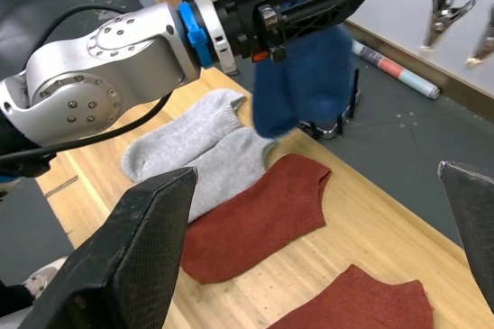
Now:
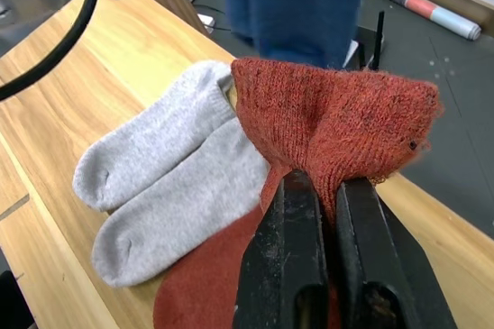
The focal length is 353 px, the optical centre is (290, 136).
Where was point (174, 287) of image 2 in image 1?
[194, 236]
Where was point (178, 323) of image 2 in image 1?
[194, 257]
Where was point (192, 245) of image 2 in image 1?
[207, 208]
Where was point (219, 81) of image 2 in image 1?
[231, 102]
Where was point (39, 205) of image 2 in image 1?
[86, 183]
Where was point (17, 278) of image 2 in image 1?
[68, 233]
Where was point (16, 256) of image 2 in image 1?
[66, 218]
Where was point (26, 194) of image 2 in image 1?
[75, 175]
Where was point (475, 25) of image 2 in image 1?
[435, 87]
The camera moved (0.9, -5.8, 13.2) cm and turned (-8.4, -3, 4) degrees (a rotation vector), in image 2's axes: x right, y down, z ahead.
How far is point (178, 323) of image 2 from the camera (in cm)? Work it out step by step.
In image 1: (194, 257)
Lens distortion: small
With the camera's turn undone = (194, 257) rotated by (8.4, 3, -4) degrees = (223, 206)
Shift in y = 206 - 323 = -117 px
Pixels from centre = 206 - 136 = 70 px
Depth = (focal length * move down - pixels from centre * move ahead) / shift = (353 * (-5.8) - 70 * 13.2) / (-117) = (-2047.4 - 924) / (-117) = -2971.4 / (-117) = 25.4 cm
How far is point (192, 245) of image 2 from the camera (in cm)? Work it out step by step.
In image 1: (207, 208)
Lens distortion: small
With the camera's turn undone = (207, 208) rotated by (8.4, 3, -4) degrees = (231, 160)
Shift in y = 160 - 245 = -85 px
Pixels from centre = 160 - 136 = 24 px
Depth = (focal length * move down - pixels from centre * move ahead) / shift = (353 * (-5.8) - 24 * 13.2) / (-85) = (-2047.4 - 316.8) / (-85) = -2364.2 / (-85) = 27.8 cm
